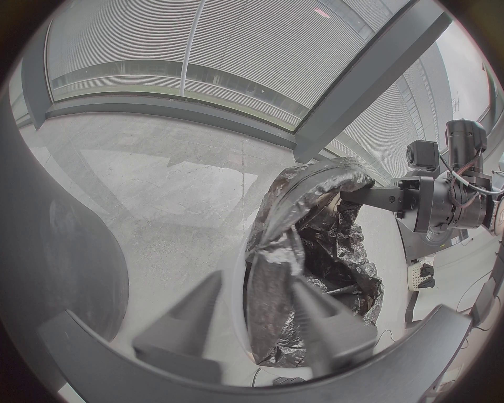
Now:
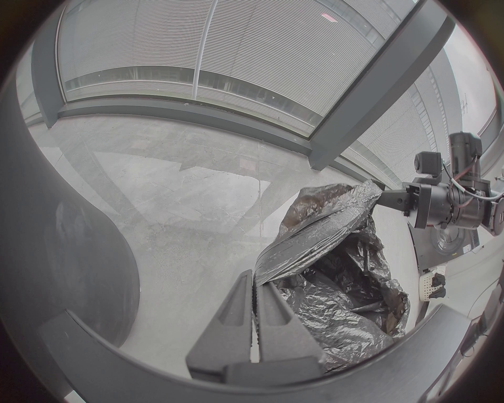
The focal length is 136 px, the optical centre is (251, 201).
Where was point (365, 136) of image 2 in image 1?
[353, 129]
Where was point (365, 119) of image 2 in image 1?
[348, 113]
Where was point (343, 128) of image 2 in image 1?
[327, 121]
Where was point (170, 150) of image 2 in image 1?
[155, 147]
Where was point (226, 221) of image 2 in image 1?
[209, 214]
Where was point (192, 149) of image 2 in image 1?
[177, 145]
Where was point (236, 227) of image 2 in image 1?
[220, 220]
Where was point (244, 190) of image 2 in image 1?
[228, 184]
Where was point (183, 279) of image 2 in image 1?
[170, 271]
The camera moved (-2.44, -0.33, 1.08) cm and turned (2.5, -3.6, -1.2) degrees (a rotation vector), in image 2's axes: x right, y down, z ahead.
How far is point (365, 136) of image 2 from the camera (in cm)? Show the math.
Match in image 1: (353, 129)
Lens distortion: too large to triangulate
Estimated depth ≈ 55.2 cm
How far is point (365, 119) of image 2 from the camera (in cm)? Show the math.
Match in image 1: (348, 113)
Lens distortion: too large to triangulate
Estimated depth ≈ 34.6 cm
